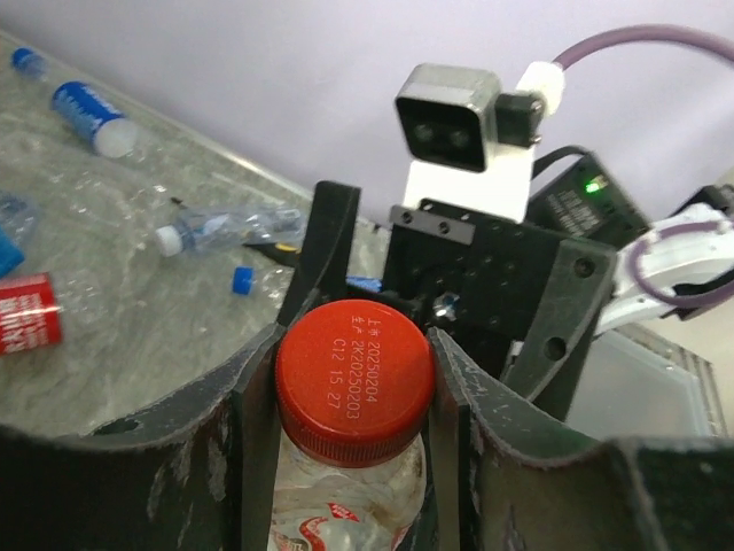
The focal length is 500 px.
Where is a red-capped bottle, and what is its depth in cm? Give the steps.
Position in the image: (356, 370)
Opposite edges: (282, 423), (419, 430)
Size in the image = sqrt((419 - 282)^2 + (430 - 423)^2) = 137 px
Physical size: about 3.2 cm
Distance from the camera = focal length * physical size / size in the image = 500 * 3.2 / 137 = 11.7 cm
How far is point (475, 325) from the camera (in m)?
0.23
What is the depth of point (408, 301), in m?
0.24
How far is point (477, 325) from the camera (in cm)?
22.4
